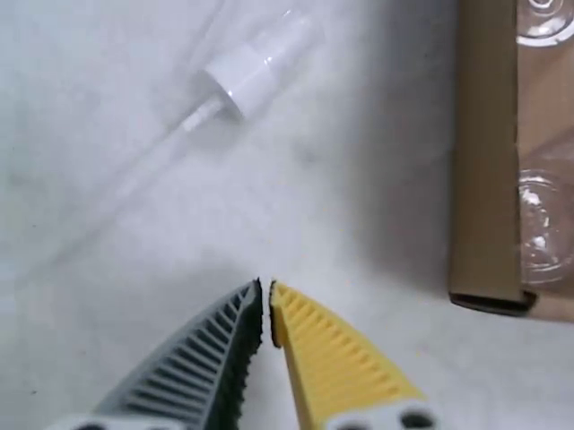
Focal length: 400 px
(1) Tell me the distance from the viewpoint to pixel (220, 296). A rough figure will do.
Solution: Approx. 147 mm.
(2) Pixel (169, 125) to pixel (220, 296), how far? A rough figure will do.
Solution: Approx. 69 mm.
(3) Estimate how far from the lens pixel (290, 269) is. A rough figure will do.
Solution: Approx. 147 mm.
